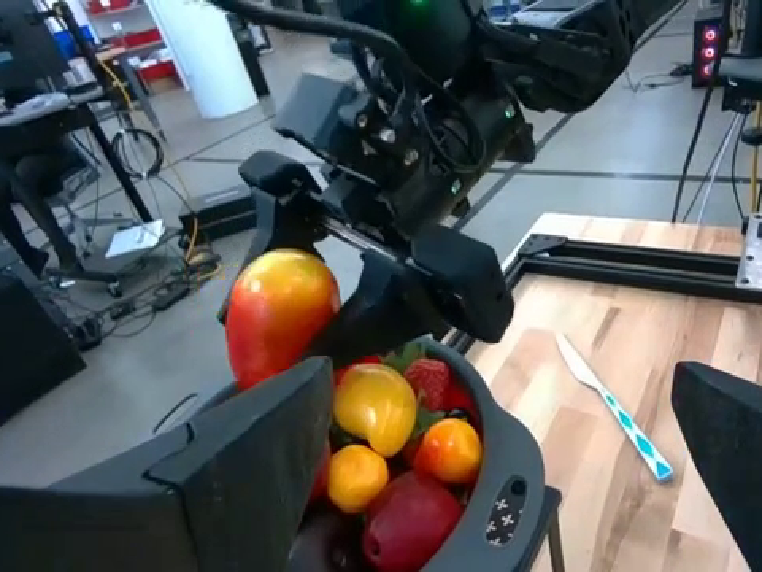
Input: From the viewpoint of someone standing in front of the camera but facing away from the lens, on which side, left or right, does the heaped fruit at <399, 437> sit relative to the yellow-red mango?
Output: Right
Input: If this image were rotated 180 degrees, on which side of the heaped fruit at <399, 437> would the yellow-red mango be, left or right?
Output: Right
